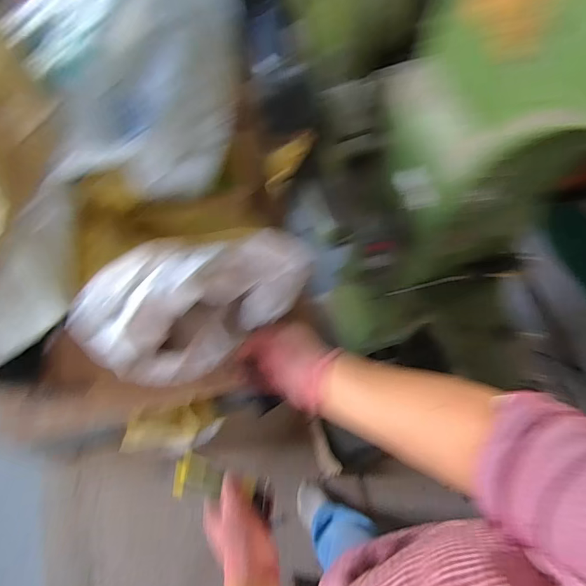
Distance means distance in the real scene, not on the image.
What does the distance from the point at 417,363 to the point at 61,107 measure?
103.6 centimetres

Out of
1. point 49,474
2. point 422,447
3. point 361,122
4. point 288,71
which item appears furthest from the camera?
point 288,71

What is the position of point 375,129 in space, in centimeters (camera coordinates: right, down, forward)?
(11.2, -22.0, 54.9)

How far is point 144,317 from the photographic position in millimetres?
416

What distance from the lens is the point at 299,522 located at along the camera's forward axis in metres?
1.223

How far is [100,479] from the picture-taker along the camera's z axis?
3.971 ft

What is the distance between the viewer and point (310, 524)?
121.9cm

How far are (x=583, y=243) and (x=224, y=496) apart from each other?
1095 millimetres

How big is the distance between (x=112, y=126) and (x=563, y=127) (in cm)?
45.6

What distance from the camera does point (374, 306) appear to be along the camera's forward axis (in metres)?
0.982

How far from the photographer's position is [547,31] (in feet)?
1.083

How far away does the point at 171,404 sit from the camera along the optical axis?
1.179 m

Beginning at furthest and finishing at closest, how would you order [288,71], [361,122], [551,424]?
[288,71] > [361,122] > [551,424]

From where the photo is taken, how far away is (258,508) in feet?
1.651

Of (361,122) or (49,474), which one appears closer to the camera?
(361,122)

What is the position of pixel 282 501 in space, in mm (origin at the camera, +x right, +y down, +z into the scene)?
(-32, 633, 1232)

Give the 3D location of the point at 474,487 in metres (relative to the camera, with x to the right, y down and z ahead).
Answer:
(0.131, 0.140, 0.293)

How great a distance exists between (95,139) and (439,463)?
0.481m

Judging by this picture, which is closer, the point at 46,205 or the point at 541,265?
the point at 46,205

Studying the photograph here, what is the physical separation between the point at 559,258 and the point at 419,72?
94.1cm

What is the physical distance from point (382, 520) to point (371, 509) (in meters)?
0.046

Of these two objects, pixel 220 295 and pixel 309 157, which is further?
pixel 309 157

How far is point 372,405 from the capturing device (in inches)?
14.82
